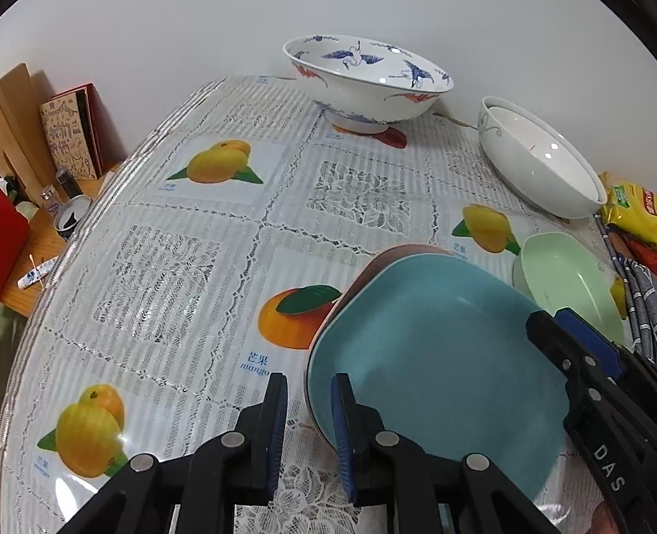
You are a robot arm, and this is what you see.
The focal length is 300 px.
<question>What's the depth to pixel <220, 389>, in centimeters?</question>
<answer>14.8 centimeters</answer>
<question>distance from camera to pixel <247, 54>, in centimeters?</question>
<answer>34.6 centimeters</answer>
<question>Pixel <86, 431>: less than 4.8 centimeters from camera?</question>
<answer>Nope</answer>
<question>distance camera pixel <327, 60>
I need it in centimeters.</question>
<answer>31.2 centimeters</answer>
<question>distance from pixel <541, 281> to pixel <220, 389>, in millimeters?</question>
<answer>277 millimeters</answer>
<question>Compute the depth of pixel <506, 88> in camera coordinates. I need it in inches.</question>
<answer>12.4 inches</answer>
